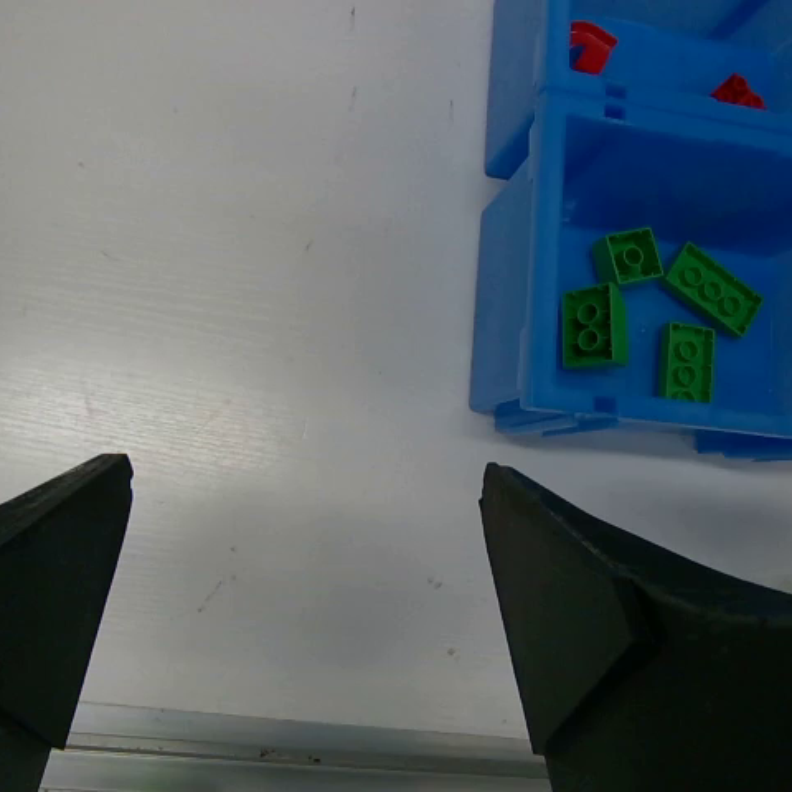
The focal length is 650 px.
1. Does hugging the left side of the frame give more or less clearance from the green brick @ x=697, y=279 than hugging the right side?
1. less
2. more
2.
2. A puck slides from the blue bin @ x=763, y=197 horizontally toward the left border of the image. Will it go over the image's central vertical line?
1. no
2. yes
2.
